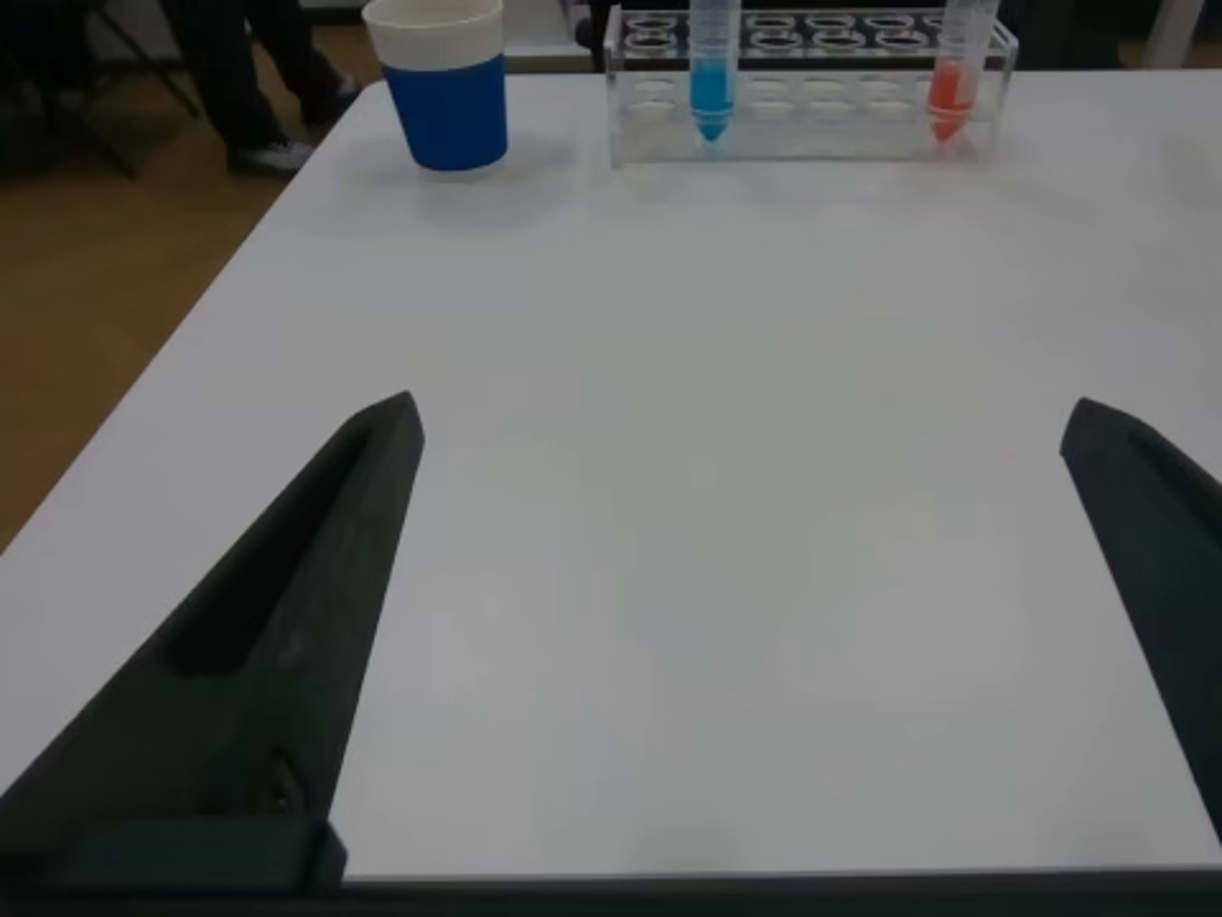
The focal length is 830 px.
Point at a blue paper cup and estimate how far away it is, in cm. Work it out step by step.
Location: (434, 36)
Edges: (390, 90), (505, 86)
Size in the image = sqrt((505 - 390)^2 + (90 - 86)^2) = 115 px
Actual size: about 6.4 cm
Depth = focal length * actual size / size in the image = 830 * 6.4 / 115 = 46.2 cm
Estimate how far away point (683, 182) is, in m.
0.495
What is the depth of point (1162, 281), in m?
0.412
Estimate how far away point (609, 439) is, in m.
0.331
